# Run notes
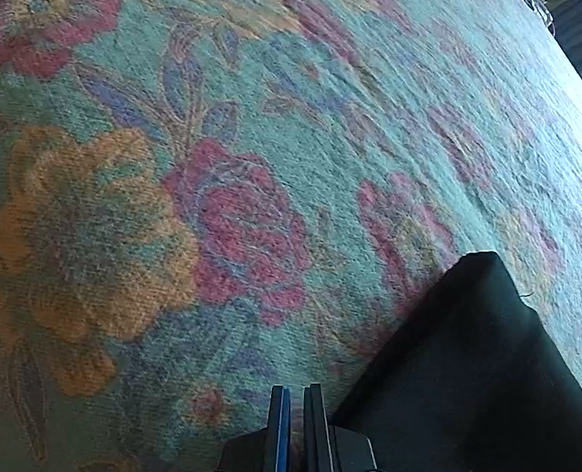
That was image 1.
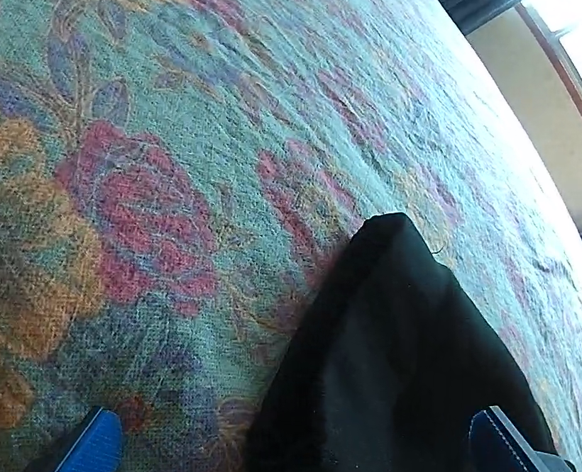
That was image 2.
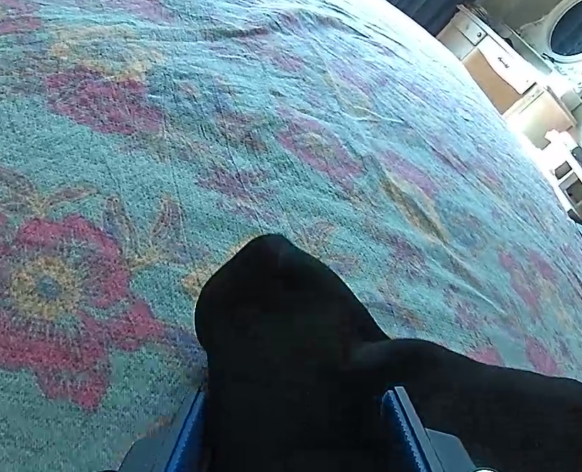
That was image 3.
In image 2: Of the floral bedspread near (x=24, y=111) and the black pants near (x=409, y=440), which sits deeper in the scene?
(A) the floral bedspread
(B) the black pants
B
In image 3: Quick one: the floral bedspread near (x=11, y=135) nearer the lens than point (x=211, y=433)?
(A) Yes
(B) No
B
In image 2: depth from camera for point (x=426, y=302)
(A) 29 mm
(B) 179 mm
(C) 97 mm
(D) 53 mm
B
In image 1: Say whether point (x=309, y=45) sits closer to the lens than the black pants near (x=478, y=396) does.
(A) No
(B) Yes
A
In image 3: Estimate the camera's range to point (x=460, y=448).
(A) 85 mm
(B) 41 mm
A
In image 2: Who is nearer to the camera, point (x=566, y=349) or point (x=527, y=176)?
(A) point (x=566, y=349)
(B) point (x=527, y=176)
A
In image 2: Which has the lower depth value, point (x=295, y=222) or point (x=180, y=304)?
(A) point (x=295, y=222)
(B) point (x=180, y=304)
B
